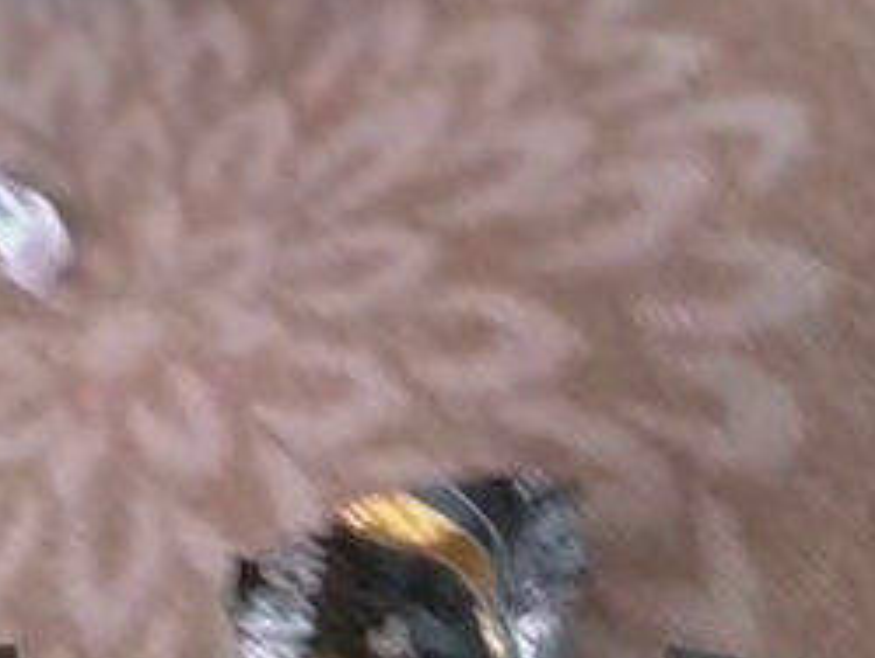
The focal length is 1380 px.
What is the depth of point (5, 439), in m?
0.47
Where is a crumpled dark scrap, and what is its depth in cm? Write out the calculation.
Pixel: (418, 607)
Opposite edges: (243, 656), (580, 590)
Span in pixels = sqrt((580 - 243)^2 + (656 - 590)^2) = 343 px
Real span: about 8.5 cm
Distance from the camera = focal length * real span / span in pixels = 1380 * 8.5 / 343 = 34.2 cm
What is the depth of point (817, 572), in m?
0.34
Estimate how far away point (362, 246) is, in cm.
45.6
